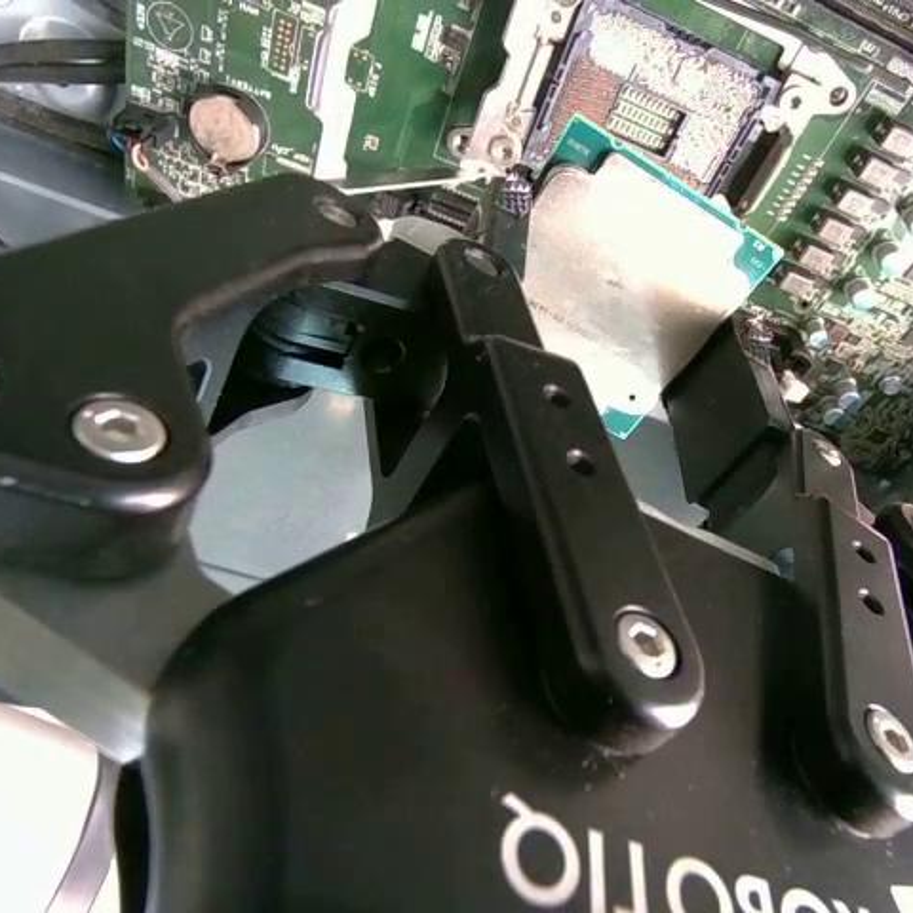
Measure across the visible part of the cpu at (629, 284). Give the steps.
True size ≈ 4.4 cm
Edges: (533, 203), (700, 344)
Size in pixels = √((700 − 533)² + (344 − 203)²) = 219 px
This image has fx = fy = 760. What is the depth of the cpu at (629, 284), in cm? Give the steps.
Depth = focal length × true size / size in pixels = 760 × 4.4 / 219 = 15.3 cm
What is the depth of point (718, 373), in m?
0.149
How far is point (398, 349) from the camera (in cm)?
11.9
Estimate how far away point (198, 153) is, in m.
0.230
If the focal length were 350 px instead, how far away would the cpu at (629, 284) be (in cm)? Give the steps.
Depth = focal length × true size / size in pixels = 350 × 4.4 / 219 = 7.0 cm
